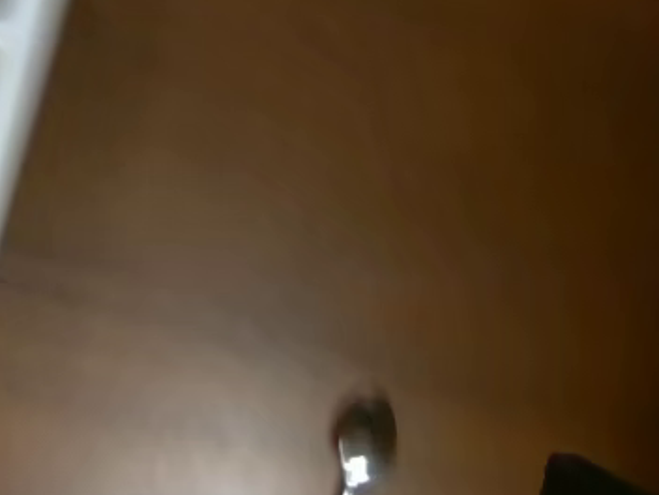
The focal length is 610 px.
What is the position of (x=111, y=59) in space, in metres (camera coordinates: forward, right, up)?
(0.303, -0.113, 0.098)

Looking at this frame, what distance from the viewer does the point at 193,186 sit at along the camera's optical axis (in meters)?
0.336

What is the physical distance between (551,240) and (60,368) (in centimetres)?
33.4

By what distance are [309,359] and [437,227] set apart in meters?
0.118

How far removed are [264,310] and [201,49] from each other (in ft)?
0.510

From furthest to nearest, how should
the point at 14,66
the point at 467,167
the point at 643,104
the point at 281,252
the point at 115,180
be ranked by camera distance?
1. the point at 643,104
2. the point at 467,167
3. the point at 281,252
4. the point at 115,180
5. the point at 14,66

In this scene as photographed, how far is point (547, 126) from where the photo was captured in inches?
16.58

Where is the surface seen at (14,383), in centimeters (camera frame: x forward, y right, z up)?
(31.9, -17.8, -7.7)

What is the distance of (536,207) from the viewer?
0.433 metres

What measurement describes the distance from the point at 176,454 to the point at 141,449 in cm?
2.3

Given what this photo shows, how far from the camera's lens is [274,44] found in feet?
1.103

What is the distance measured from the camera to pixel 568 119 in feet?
1.398

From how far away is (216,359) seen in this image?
36.5cm

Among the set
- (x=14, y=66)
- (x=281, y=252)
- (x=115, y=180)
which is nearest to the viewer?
(x=14, y=66)

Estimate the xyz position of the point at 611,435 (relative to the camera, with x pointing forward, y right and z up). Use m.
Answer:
(0.515, 0.221, -0.150)

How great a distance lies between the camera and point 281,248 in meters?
0.366

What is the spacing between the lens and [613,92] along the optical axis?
43.6cm

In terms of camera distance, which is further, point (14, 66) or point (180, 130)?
point (180, 130)

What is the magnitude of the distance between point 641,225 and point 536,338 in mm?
112

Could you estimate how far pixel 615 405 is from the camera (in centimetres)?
50.8

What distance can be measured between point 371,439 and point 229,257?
0.168 meters

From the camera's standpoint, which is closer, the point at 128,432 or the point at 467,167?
the point at 128,432

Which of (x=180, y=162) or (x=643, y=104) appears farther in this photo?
(x=643, y=104)
